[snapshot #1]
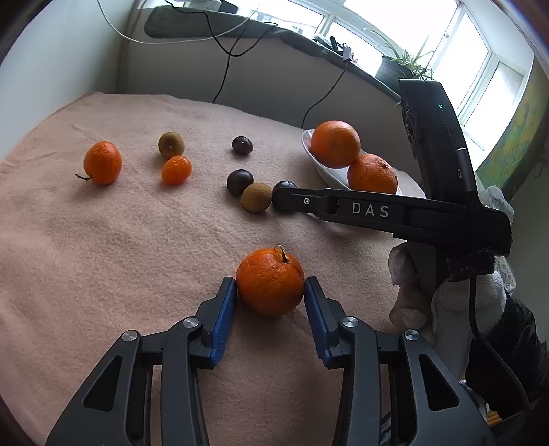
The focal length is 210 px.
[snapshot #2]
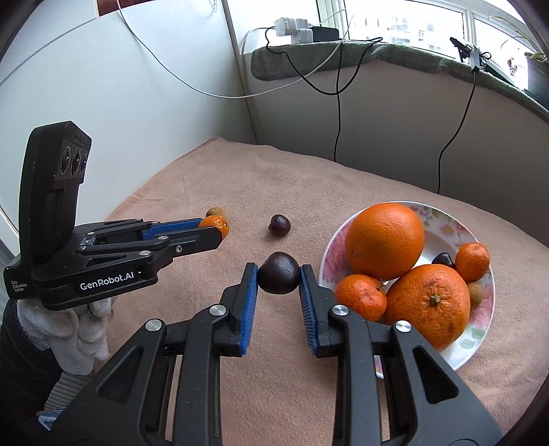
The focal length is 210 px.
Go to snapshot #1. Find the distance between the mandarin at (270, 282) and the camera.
About 10.5 centimeters.

